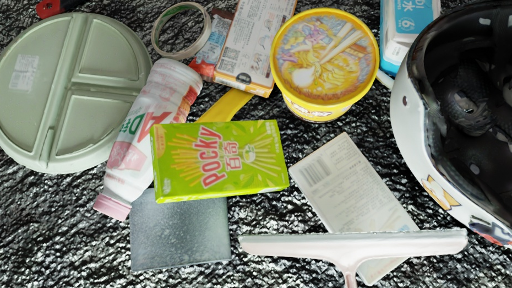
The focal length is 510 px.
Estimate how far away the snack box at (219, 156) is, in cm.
58.7
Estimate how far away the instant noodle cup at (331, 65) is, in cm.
59.9
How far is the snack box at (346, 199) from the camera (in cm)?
58.7
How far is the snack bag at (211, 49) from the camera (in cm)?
67.2
